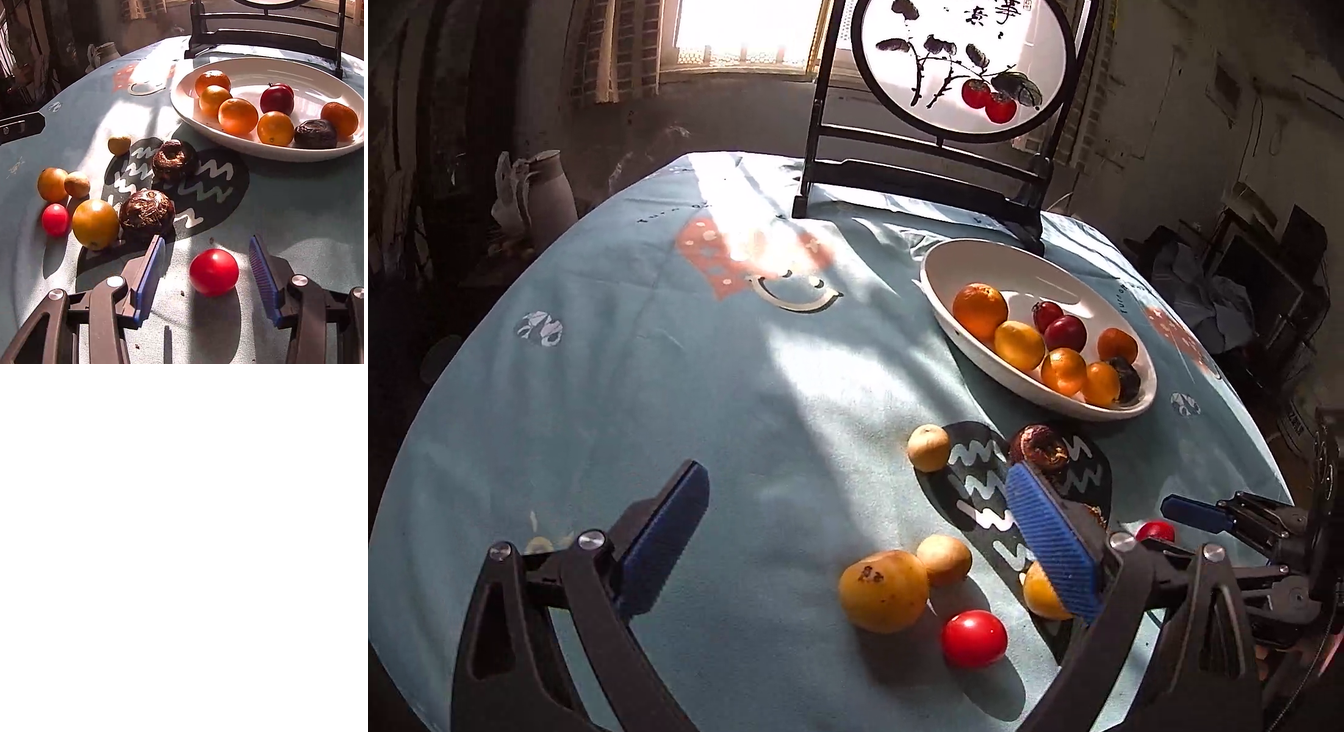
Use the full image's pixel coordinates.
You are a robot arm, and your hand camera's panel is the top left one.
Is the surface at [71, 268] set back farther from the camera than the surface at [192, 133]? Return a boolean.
False
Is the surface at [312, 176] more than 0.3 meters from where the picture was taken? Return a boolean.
False
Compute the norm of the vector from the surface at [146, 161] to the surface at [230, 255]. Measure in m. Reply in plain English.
Just about 0.140 meters.
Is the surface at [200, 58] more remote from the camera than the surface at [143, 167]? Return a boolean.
True
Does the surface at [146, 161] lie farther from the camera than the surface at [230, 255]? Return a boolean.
True
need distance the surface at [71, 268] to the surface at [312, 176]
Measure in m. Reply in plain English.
Best guess: 0.225 meters.
